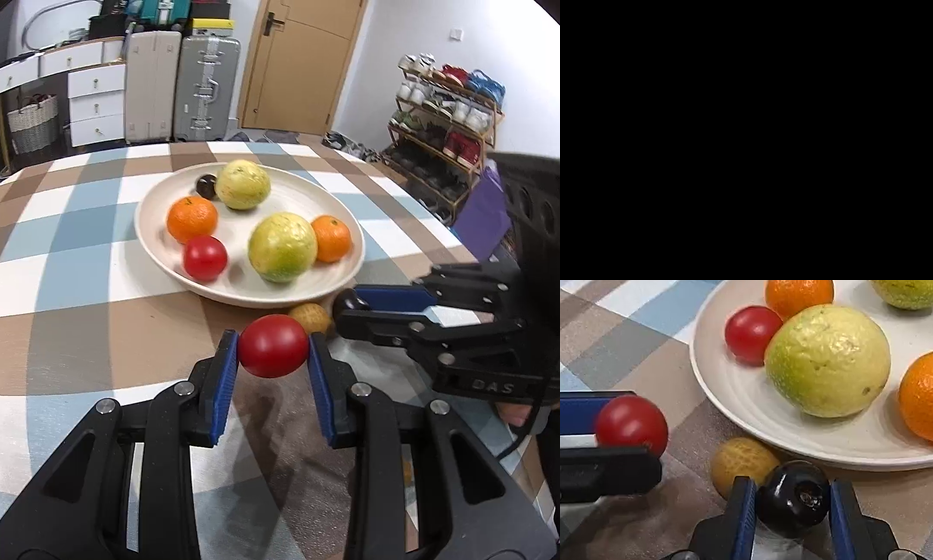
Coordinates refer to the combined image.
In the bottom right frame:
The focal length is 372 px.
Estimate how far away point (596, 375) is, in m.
0.231
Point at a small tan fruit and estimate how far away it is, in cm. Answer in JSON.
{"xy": [740, 462], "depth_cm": 13.6}
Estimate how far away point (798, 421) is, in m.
0.175
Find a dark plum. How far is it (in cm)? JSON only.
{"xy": [792, 498], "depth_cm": 11.8}
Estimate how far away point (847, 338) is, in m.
0.141
